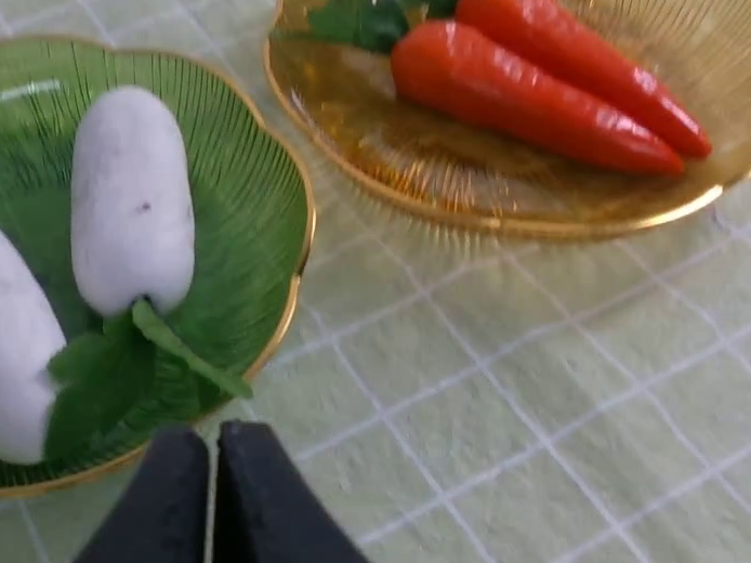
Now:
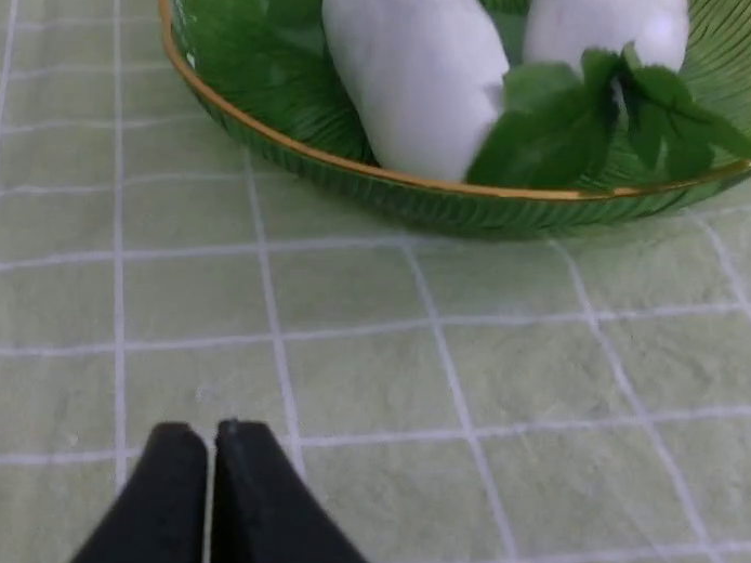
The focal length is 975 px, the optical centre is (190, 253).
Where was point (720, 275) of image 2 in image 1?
hidden
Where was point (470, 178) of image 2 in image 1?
[47, 449]
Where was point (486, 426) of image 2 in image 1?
out of view
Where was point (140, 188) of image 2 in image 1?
out of view
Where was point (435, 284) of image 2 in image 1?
[49, 536]
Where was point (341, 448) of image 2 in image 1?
out of view
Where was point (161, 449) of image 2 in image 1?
on the gripper
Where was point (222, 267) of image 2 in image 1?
out of view
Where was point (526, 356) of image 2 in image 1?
out of view
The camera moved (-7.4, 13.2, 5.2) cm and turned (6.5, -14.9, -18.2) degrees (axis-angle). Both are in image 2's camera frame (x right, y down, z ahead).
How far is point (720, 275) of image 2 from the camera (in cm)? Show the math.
In image 1: hidden, so can't triangulate
Estimated depth ≈ 31.0 cm
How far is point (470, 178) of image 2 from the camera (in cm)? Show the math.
In image 1: (47, 449)
Lens distortion: small
Corrected for the turn = (47, 449) rotated by (-6.5, 14.9, 18.2) degrees = (225, 547)
Disparity in y = 547 - 178 = 369 px
Pixels from centre = 547 - 253 = 294 px
Depth = (focal length × move down - pixels from centre × move ahead) / disparity = (975 × 13.2 - 294 × 5.2) / 369 = (12870 - 1528.8) / 369 = 11341.2 / 369 = 30.7 cm
